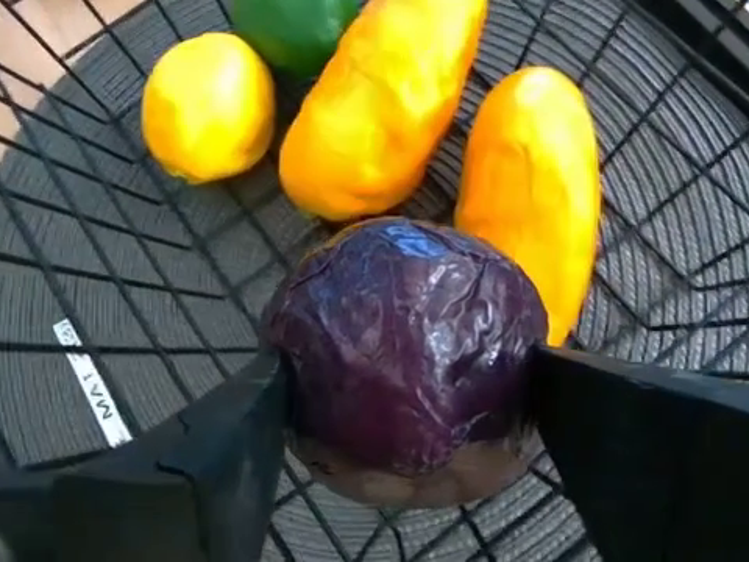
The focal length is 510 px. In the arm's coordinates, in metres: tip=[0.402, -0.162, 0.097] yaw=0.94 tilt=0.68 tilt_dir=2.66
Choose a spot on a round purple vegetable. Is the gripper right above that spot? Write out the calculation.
Round purple vegetable: at (403, 367)
Going straight down, the gripper lands at: (411, 368)
Gap right in the picture ≈ -0.001 m
Gap up in the picture ≈ -0.003 m
Picture right, in the arm's axes = (cos(yaw), sin(yaw)) = (cos(0.94), sin(0.94)) = (0.590, 0.808)
Picture up, in the arm's axes = (-sin(yaw), cos(yaw)) = (-0.808, 0.590)
Move = gap right × picture right + gap up × picture up = -0.001 × (0.590, 0.808) + (-0.003) × (-0.808, 0.590) = (0.002, -0.003) m
Goal = tip + move = (0.402, -0.162) + (0.002, -0.003) = (0.404, -0.165) m
Distance to move = √(0.002² + (-0.003)²) = 0.004 m
Lined up (within 0.02 m)? 0.004 < 0.02, so yes
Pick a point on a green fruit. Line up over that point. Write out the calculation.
Green fruit: at (298, 30)
Going straight down, the gripper lands at: (411, 368)
Gap right in the picture ≈ -0.044 m
Gap up in the picture ≈ 0.146 m
Picture right, in the arm's axes = (cos(yaw), sin(yaw)) = (cos(0.94), sin(0.94)) = (0.590, 0.808)
Picture up, in the arm's axes = (-sin(yaw), cos(yaw)) = (-0.808, 0.590)
Move = gap right × picture right + gap up × picture up = -0.044 × (0.590, 0.808) + 0.146 × (-0.808, 0.590) = (-0.144, 0.051) m
Goal = tip + move = (0.402, -0.162) + (-0.144, 0.051) = (0.258, -0.111) m
Distance to move = √((-0.144)² + 0.051²) = 0.153 m
Already lined up (within 0.02 m)? 0.153 ≥ 0.02, so no
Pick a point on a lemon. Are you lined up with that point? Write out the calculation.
Lemon: at (209, 106)
Going straight down, the gripper lands at: (411, 368)
Gap right in the picture ≈ -0.077 m
Gap up in the picture ≈ 0.111 m
Picture right, in the arm's axes = (cos(yaw), sin(yaw)) = (cos(0.94), sin(0.94)) = (0.590, 0.808)
Picture up, in the arm's axes = (-sin(yaw), cos(yaw)) = (-0.808, 0.590)
Move = gap right × picture right + gap up × picture up = -0.077 × (0.590, 0.808) + 0.111 × (-0.808, 0.590) = (-0.135, 0.003) m
Goal = tip + move = (0.402, -0.162) + (-0.135, 0.003) = (0.267, -0.159) m
Distance to move = √((-0.135)² + 0.003²) = 0.135 m
Lined up (within 0.02 m)? 0.135 ≥ 0.02, so no
